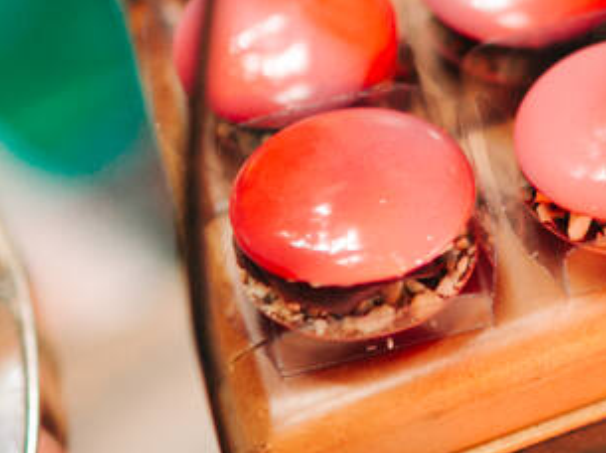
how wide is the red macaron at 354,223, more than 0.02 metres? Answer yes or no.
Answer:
yes
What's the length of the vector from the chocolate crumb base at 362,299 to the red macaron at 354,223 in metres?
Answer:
0.011
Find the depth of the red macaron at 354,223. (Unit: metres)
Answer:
0.311
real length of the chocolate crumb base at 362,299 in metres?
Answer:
0.030
